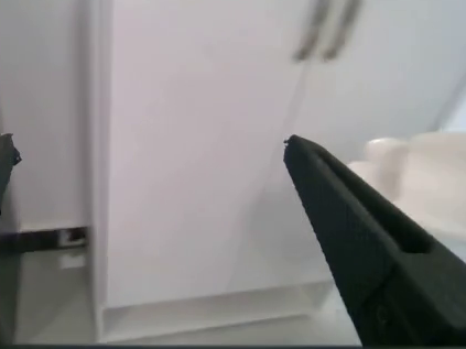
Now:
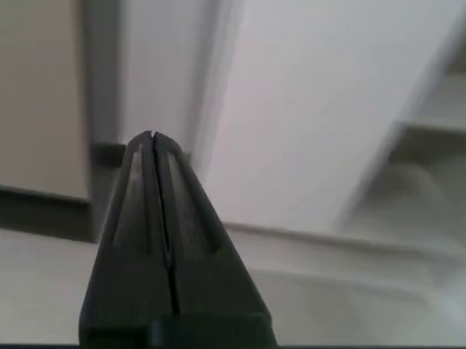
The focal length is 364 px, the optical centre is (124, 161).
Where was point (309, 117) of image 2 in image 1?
[178, 173]
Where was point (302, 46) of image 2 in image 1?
[160, 124]
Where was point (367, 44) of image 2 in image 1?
[206, 116]
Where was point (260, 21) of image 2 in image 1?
[122, 111]
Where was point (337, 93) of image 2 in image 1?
[194, 152]
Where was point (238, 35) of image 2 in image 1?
[107, 124]
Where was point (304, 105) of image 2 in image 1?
[172, 165]
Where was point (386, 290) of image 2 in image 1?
[268, 281]
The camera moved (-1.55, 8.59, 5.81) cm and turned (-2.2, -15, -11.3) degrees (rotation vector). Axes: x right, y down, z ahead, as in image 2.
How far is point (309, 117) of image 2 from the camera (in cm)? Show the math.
In image 1: (178, 173)
Lens distortion: small
Without the rotation = (178, 173) rotated by (2.2, 15, 11.3) degrees = (279, 180)
Disparity in y = 180 - 117 = 63 px
Pixels from centre = 180 - 161 = 19 px
Depth = (focal length × move down - pixels from centre × move ahead) / disparity = (364 × 8.59 - 19 × 5.81) / 63 = (3126.76 - 110.39) / 63 = 3016.37 / 63 = 47.9 cm
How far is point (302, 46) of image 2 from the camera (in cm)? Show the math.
In image 1: (160, 124)
Lens distortion: small
Without the rotation = (160, 124) rotated by (2.2, 15, 11.3) degrees = (270, 125)
Disparity in y = 125 - 46 = 79 px
Pixels from centre = 125 - 161 = -36 px
Depth = (focal length × move down - pixels from centre × move ahead) / disparity = (364 × 8.59 - (-36) × 5.81) / 79 = (3126.76 - (-209.16)) / 79 = 3335.92 / 79 = 42.2 cm
